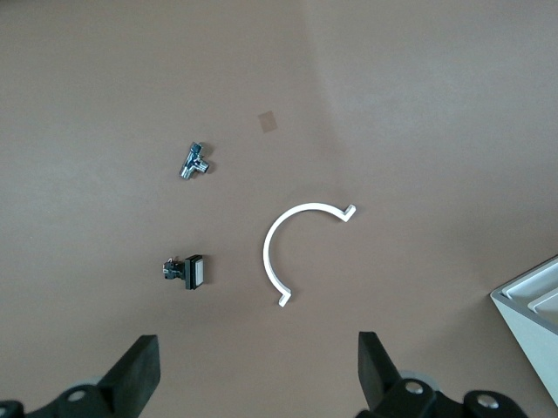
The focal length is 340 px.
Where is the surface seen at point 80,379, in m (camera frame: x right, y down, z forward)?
(-0.351, 0.291, 0.584)

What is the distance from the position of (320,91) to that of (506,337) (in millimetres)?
511

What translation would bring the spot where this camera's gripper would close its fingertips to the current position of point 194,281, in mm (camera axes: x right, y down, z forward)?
(-126, 46, 366)

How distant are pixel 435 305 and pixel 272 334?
0.906ft

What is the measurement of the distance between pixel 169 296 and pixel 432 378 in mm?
467

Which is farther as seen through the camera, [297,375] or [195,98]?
[297,375]

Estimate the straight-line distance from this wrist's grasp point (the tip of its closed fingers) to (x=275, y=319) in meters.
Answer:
0.419

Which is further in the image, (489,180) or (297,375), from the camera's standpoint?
(297,375)

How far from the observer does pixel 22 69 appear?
0.533 metres

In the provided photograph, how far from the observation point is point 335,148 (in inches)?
21.07

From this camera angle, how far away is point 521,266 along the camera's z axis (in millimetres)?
548

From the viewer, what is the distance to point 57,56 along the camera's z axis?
1.736 feet

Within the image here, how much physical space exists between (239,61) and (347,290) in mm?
406

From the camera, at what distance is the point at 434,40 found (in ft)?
1.689

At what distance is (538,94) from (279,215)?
445 mm

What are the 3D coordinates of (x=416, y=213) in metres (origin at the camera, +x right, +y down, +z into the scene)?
(0.217, 0.002, 0.543)

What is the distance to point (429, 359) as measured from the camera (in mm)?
568

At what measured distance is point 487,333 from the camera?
1.841 feet

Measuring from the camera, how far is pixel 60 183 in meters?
0.550

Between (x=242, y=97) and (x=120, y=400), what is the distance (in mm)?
481

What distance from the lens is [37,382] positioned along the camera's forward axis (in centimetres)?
58.7

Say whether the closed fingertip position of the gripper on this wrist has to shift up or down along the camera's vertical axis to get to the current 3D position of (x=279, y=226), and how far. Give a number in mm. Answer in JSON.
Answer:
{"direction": "up", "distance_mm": 39}

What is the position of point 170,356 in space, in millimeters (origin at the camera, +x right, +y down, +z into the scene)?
(-191, 247, 577)

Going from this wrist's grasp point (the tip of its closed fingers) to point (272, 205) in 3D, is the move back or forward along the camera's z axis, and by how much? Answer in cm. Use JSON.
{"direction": "forward", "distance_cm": 38.2}
